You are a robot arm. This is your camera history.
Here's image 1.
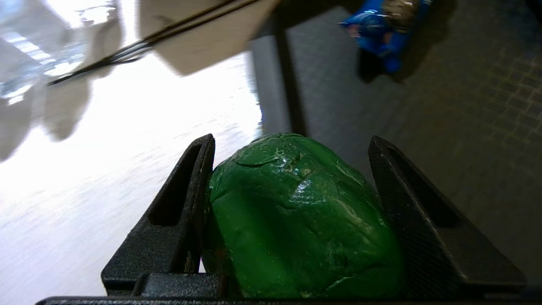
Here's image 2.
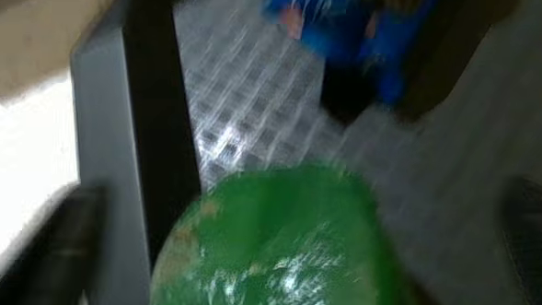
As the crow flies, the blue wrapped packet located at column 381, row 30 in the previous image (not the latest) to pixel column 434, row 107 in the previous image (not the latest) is 3.0 inches.
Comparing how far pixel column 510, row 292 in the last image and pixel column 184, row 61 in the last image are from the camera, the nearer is pixel column 510, row 292 in the last image.
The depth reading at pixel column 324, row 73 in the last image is 9.4 inches.
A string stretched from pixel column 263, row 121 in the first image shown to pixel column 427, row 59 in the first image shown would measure 6.0 inches.
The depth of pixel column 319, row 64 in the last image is 9.5 inches.
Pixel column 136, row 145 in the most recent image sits 8.6 inches from the camera.
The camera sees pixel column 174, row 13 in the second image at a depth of 10.6 inches.
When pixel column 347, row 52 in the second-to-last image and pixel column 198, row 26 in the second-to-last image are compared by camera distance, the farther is pixel column 198, row 26 in the second-to-last image.
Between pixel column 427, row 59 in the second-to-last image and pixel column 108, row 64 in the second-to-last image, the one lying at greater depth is pixel column 108, row 64 in the second-to-last image.
